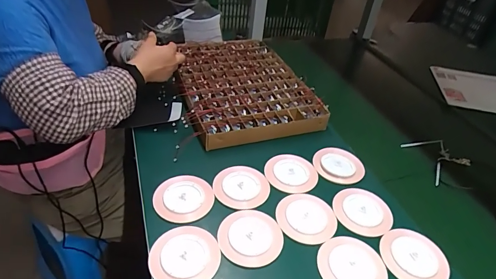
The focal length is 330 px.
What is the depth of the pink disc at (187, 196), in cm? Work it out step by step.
Endpoints: (152, 199), (214, 199)
True size ≈ 10.7 cm
Size in the image = 214 - 152 = 62 px
Depth = focal length × true size / size in the image = 330 × 10.7 / 62 = 57.0 cm
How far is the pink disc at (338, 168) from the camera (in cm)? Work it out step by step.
Endpoints: (313, 155), (363, 177)
True size ≈ 10.9 cm
Size in the image = √((363 - 313)² + (177 - 155)²) = 55 px
Depth = focal length × true size / size in the image = 330 × 10.9 / 55 = 65.4 cm
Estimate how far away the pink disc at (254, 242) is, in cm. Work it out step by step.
Endpoints: (217, 239), (284, 239)
True size ≈ 10.5 cm
Size in the image = 284 - 217 = 67 px
Depth = focal length × true size / size in the image = 330 × 10.5 / 67 = 51.7 cm
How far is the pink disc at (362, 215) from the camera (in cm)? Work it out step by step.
Endpoints: (334, 212), (391, 212)
True size ≈ 10.1 cm
Size in the image = 391 - 334 = 57 px
Depth = focal length × true size / size in the image = 330 × 10.1 / 57 = 58.5 cm
